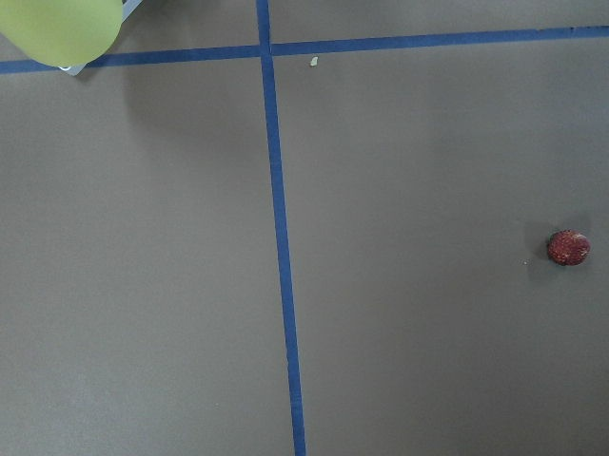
From this vantage point, how far off is point x=35, y=351? No need to be exact. Answer: 0.37 m.
How far into the scene is point x=159, y=58, counting from the camera? No need to be exact. Answer: 0.36 m.
the depth at point x=596, y=43? No need to be exact. Answer: 0.38 m.
For the log: distance between point x=41, y=250 and point x=159, y=58? No need to be exact. Answer: 0.19 m.
What distance separates point x=332, y=319 from the camera? No need to be exact. Answer: 0.38 m.
I want to know how far point x=547, y=400 is from the camera. No need to be exact. Answer: 0.40 m.
What distance separates point x=596, y=85 from the camera? No need to be exact. Answer: 0.39 m.
What depth would a depth sensor at the camera report for point x=41, y=250? No need to be exact. Answer: 0.36 m.
